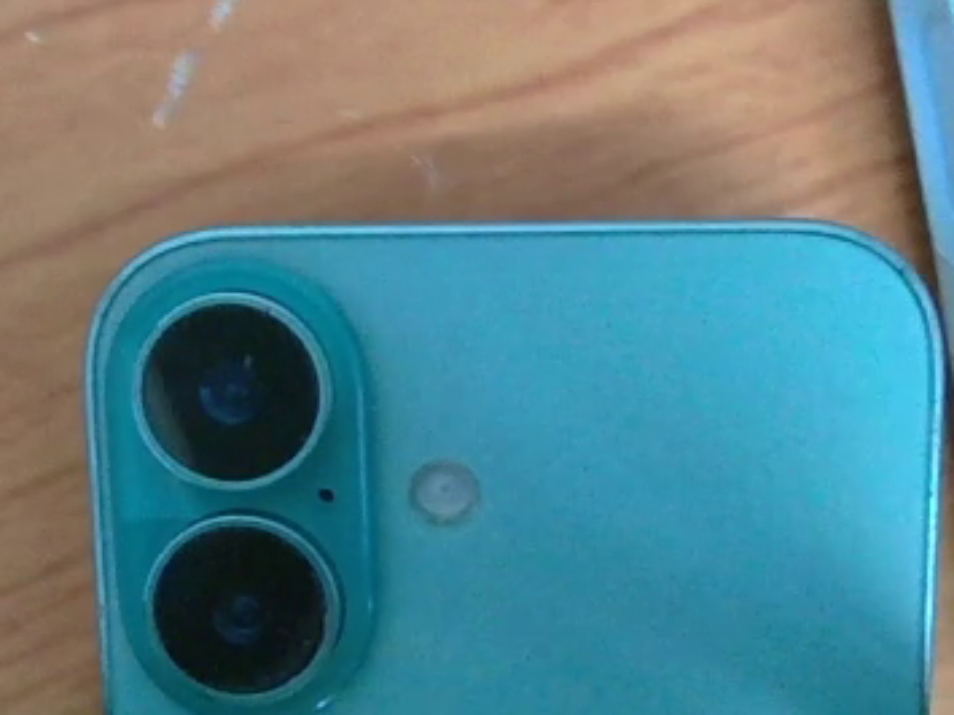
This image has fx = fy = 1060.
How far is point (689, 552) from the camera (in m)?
0.085
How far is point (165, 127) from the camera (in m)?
0.091
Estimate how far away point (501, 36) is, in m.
0.097
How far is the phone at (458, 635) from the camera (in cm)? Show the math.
Real size ≈ 6.8 cm
Endpoints: (103, 635), (928, 635)
Size in the image = 928 − 103 = 825 px
Depth = focal length × real size ÷ size in the image = 1060 × 6.8 ÷ 825 = 8.7 cm
